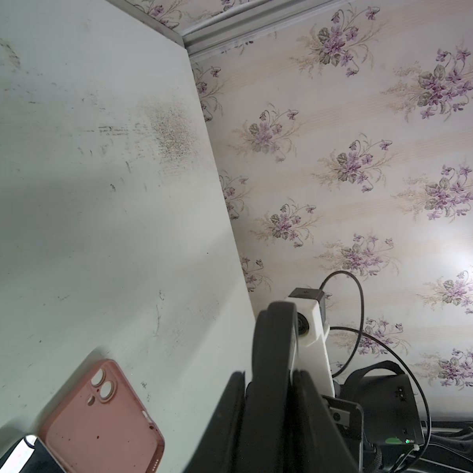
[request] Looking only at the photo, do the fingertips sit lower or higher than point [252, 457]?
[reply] higher
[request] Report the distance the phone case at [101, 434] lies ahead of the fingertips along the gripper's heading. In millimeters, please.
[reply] 86 mm
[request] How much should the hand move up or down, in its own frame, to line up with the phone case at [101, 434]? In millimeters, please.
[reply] down: 192 mm
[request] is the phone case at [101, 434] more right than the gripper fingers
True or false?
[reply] false
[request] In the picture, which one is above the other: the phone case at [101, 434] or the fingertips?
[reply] the fingertips
